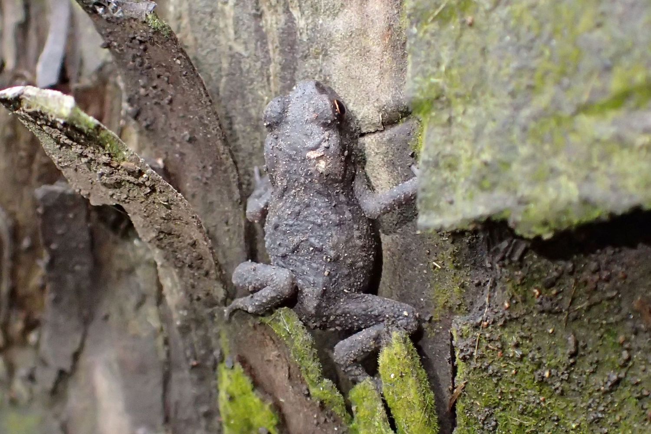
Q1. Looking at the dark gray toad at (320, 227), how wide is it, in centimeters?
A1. 1.8 centimeters.

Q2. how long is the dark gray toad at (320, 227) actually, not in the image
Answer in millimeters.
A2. 28 millimeters.

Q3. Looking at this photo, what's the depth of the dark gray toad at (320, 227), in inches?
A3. 2.7 inches.

